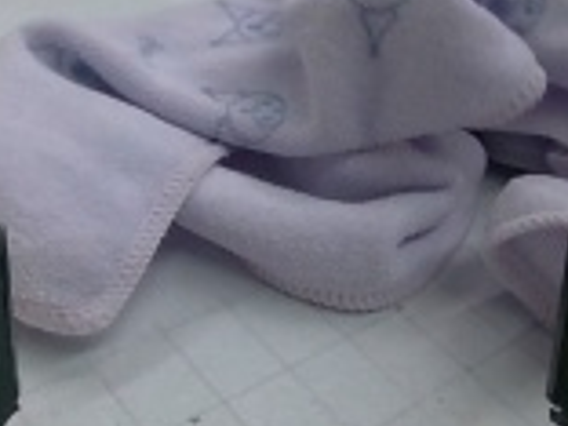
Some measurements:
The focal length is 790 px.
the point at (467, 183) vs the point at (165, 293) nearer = the point at (165, 293)
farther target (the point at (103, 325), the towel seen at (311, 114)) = the towel seen at (311, 114)
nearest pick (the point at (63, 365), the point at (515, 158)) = the point at (63, 365)
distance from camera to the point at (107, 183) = 18.9 cm
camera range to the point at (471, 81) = 20.7 cm
